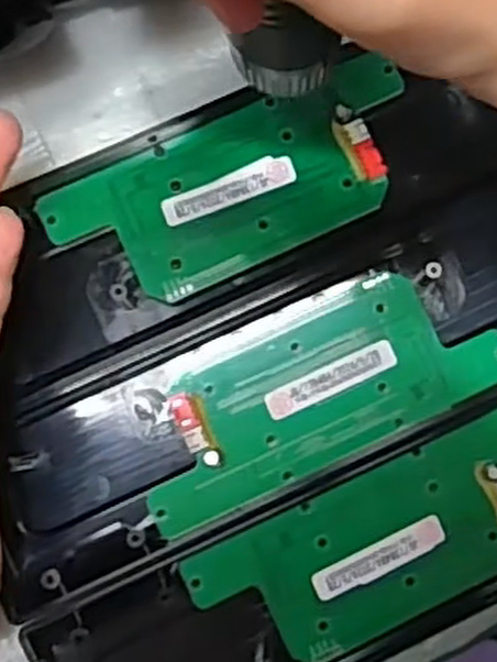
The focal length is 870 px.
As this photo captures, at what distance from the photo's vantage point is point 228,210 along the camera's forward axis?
31.5 cm

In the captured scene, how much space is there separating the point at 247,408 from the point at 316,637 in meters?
0.083

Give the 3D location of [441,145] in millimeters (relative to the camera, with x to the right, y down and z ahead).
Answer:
(72, -69, 317)

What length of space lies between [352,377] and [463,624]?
0.331 ft

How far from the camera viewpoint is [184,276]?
12.26 inches

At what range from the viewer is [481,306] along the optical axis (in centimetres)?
31.9

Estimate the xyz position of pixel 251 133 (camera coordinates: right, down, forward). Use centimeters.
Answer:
(0.1, -7.2, 31.7)

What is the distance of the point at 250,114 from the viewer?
12.51 inches

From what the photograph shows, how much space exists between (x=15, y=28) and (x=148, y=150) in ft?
0.223

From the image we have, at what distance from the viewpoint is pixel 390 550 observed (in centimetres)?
30.2

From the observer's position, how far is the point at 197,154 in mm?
317

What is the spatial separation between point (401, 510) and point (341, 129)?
13.8cm

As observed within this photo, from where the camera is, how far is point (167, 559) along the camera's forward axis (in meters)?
0.299

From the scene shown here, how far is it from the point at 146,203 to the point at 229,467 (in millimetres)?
98

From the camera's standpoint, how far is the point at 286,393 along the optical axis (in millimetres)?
308

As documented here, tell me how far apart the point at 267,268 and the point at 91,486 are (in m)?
0.101

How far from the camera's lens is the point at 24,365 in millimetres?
321

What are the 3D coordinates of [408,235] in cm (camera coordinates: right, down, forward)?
(6.0, -3.5, 31.8)
